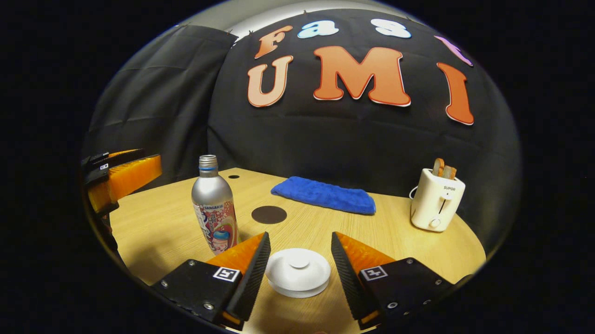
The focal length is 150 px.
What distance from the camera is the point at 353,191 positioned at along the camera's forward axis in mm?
486

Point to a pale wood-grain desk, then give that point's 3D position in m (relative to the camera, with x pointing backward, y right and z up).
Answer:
(381, 232), at (-0.283, 0.195, -0.168)

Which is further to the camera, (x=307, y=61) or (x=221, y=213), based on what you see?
(x=307, y=61)

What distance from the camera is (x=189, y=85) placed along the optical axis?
0.566m

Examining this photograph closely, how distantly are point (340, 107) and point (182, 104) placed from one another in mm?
859

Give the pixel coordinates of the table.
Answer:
[158, 222]

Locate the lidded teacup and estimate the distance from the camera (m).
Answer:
(297, 278), 0.117 m

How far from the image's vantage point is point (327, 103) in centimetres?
48.0

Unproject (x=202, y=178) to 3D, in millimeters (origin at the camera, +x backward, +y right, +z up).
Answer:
(-153, -117, -12)

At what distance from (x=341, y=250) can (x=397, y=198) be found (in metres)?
0.483

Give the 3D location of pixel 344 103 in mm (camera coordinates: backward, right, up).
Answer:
(-448, 158, 264)

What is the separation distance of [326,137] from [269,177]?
325 millimetres

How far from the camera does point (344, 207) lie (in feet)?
1.329

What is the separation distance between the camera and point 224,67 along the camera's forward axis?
678 millimetres

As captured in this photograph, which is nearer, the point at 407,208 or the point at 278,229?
the point at 278,229

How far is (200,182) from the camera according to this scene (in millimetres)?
151

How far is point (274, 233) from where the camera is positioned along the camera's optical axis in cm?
29.0

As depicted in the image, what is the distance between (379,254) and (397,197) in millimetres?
489

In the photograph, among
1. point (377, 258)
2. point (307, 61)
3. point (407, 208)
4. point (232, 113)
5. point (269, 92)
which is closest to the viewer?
point (377, 258)

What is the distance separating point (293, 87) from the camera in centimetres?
52.5
